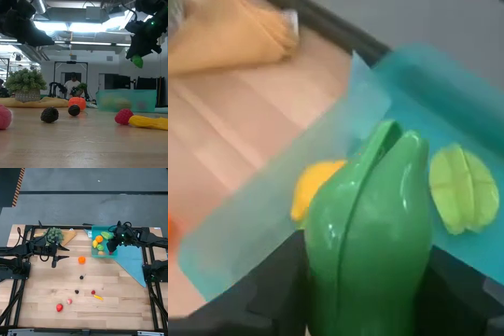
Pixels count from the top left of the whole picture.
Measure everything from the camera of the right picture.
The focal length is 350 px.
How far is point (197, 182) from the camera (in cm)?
33.5
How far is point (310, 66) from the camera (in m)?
0.377
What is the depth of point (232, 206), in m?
0.254
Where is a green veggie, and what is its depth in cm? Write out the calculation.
Location: (367, 259)
Edge pixels: (307, 257), (430, 251)
Size in pixels = √((430 − 307)² + (257 − 251)²) = 123 px
Physical size ≈ 2.9 cm
Depth = focal length × physical size / size in pixels = 350 × 2.9 / 123 = 8.3 cm
